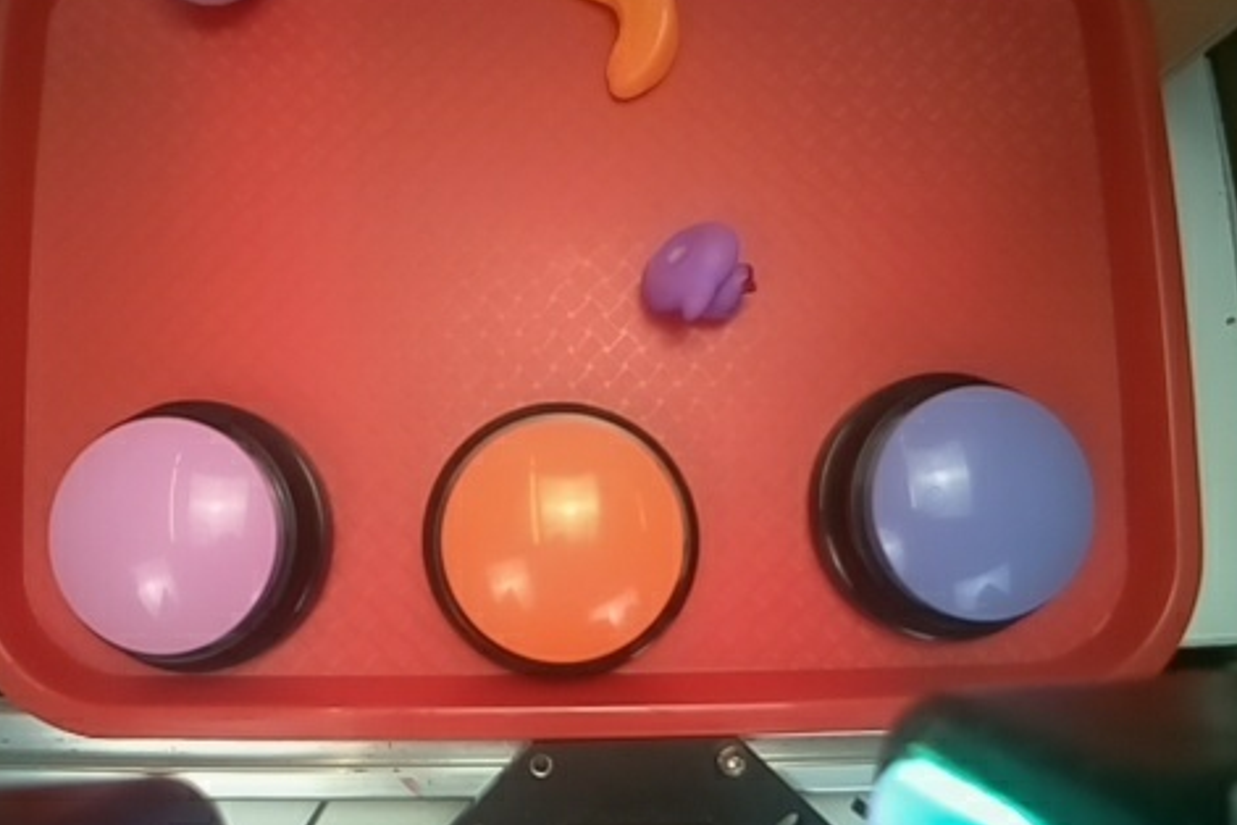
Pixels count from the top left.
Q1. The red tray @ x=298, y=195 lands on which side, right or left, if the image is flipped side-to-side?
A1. Right.

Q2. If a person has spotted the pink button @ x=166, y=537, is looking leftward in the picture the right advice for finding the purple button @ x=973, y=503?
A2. No.

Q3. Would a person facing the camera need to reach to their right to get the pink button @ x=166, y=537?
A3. Yes.

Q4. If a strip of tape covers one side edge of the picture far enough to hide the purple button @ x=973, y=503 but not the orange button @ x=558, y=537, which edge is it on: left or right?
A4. Right.

